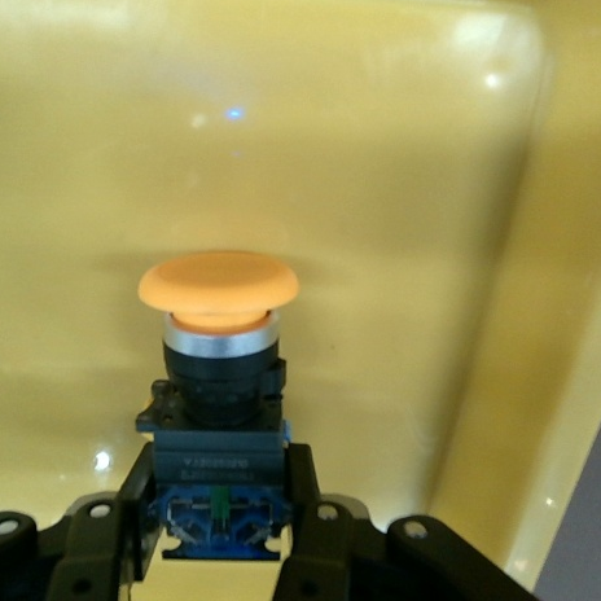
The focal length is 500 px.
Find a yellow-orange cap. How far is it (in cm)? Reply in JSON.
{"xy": [213, 290], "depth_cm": 11.7}
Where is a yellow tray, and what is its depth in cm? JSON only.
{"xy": [448, 148], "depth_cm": 13.0}
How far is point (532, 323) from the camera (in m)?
0.133
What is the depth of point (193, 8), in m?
0.117
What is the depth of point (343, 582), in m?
0.088
